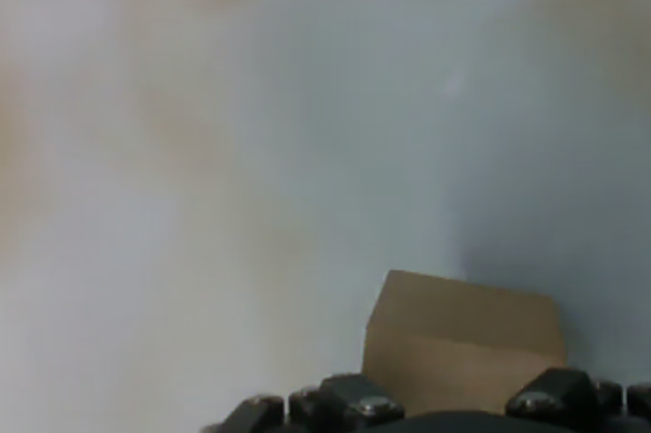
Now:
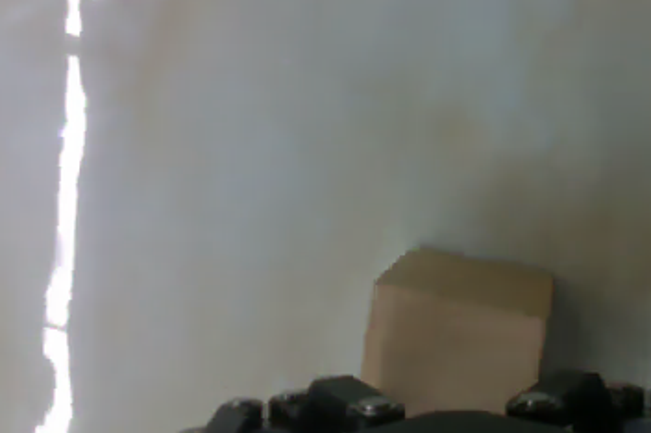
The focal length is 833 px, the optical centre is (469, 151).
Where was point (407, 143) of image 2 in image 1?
out of view
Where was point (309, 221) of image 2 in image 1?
out of view
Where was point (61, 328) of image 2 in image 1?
out of view
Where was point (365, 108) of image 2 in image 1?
out of view
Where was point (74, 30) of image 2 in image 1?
out of view
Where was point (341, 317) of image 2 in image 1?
out of view
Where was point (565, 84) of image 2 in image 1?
out of view
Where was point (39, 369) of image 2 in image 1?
out of view
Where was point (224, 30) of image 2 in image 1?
out of view
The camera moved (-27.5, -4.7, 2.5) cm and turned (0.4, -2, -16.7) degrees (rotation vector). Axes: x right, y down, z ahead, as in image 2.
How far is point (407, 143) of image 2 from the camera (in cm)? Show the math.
Match in image 1: out of view, so can't triangulate
Estimated depth ≈ 32.9 cm
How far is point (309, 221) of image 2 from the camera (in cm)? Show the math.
Match in image 1: out of view, so can't triangulate
Estimated depth ≈ 33.5 cm
